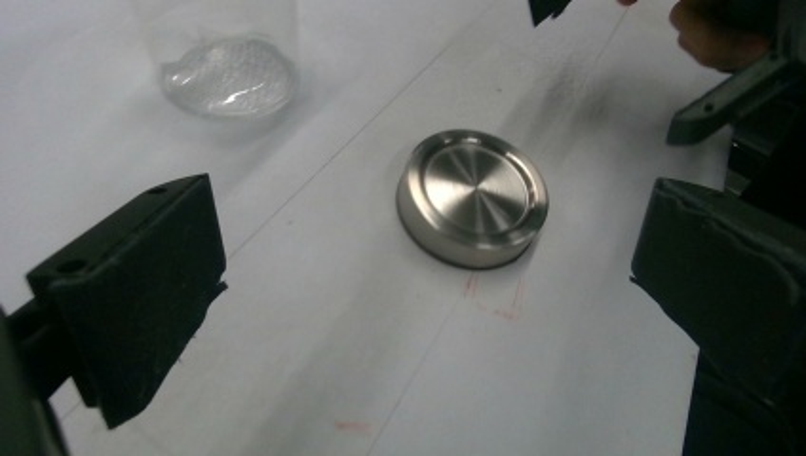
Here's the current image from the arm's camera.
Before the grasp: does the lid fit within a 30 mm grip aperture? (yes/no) no
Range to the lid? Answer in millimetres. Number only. 194
